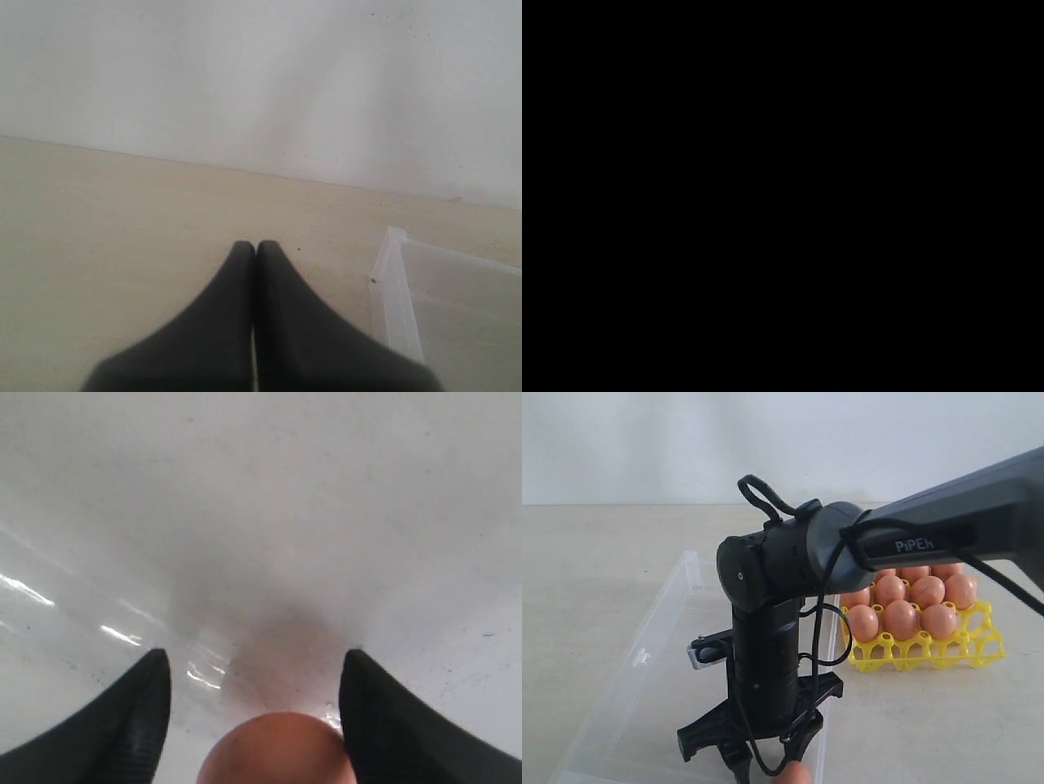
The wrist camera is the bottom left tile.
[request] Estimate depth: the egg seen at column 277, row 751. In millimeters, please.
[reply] about 107mm
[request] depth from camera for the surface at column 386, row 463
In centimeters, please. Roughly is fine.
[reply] about 9cm
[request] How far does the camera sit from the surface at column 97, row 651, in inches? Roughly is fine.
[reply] about 5in
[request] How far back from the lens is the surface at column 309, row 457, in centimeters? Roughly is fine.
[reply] about 9cm
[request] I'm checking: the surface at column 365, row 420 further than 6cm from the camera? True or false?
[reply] true
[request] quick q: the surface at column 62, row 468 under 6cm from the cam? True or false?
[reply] false
